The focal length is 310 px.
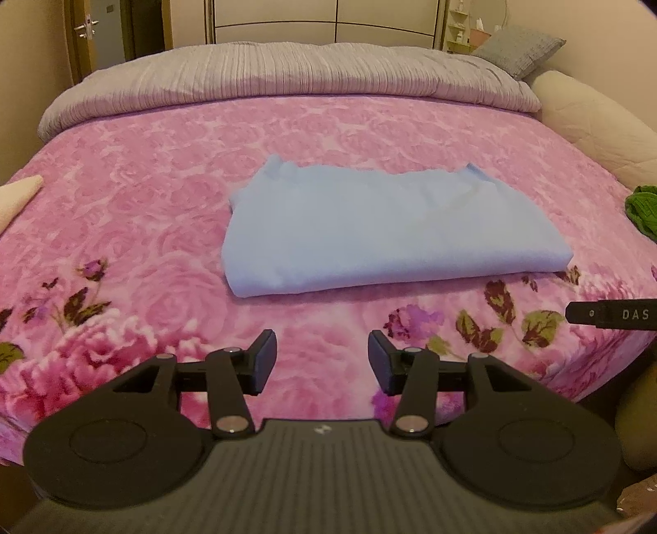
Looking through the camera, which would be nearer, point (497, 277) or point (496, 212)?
point (497, 277)

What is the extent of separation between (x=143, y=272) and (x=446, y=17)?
2.427 metres

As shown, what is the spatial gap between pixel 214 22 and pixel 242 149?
5.914ft

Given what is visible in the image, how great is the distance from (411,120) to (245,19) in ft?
5.529

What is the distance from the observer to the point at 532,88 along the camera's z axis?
3.122 ft

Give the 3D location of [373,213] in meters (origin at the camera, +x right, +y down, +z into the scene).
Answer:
(0.061, -0.059, 0.368)

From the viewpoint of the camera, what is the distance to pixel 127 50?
2154mm

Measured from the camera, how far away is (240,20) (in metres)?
1.539

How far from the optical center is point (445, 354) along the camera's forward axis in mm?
252

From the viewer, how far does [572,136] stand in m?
0.824

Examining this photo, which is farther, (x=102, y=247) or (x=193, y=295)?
(x=102, y=247)

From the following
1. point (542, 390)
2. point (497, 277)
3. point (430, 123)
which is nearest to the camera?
point (542, 390)

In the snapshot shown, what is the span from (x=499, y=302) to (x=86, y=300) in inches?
17.96

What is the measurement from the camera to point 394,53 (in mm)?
938

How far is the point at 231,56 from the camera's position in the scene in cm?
82.6

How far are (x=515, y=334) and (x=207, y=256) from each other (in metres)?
0.346

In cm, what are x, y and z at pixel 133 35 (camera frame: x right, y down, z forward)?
(-202.4, -239.7, 208.5)

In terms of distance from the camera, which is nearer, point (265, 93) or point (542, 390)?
point (542, 390)

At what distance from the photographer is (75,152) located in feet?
1.893

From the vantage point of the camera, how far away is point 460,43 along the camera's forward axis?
149.3cm

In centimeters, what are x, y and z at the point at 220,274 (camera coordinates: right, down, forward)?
(-10.9, 1.3, 30.9)

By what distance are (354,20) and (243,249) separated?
2194 mm

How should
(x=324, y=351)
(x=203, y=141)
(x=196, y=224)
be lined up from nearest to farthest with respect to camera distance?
(x=324, y=351) < (x=196, y=224) < (x=203, y=141)
